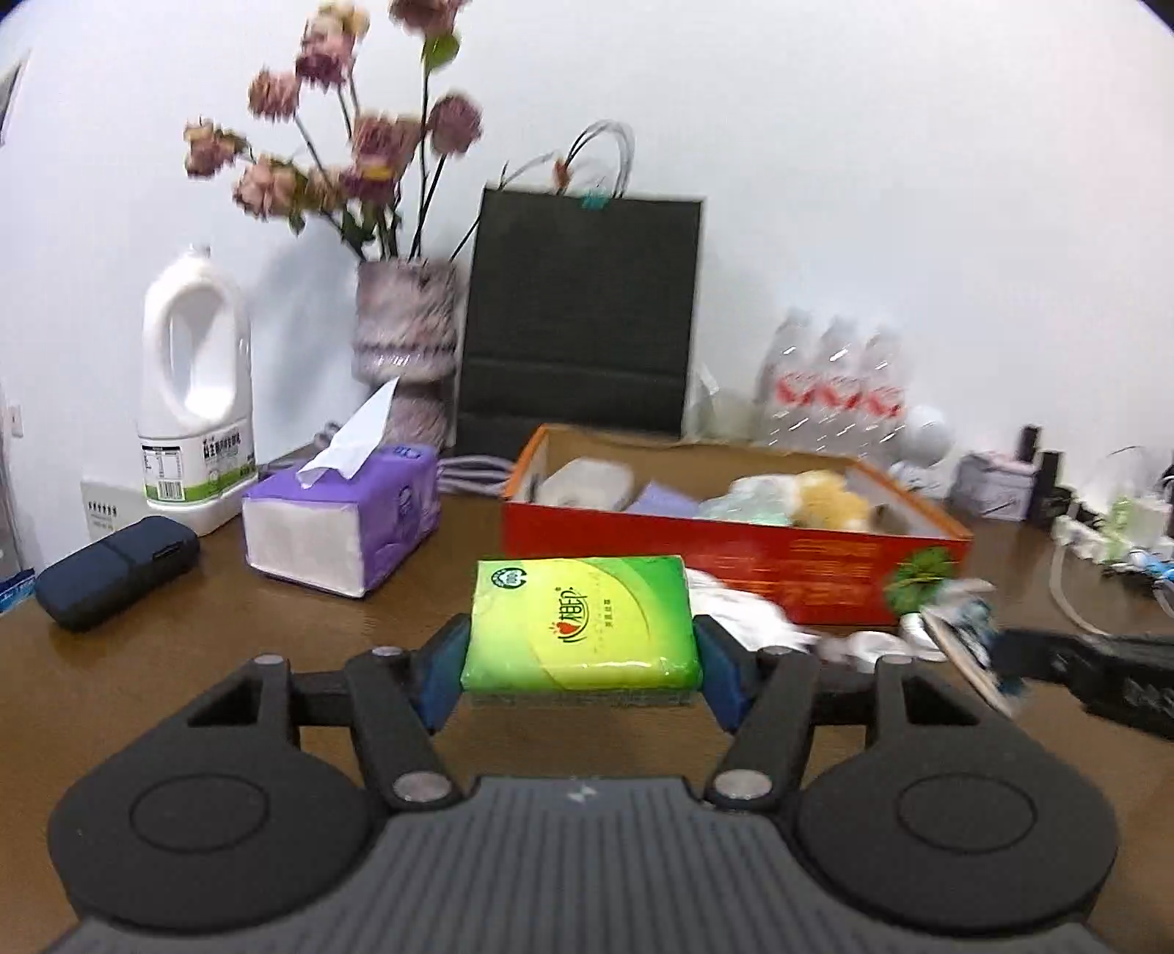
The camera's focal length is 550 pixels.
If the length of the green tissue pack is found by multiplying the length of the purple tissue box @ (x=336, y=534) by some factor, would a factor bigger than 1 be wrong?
yes
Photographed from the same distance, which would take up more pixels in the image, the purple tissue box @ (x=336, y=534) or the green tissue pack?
the purple tissue box
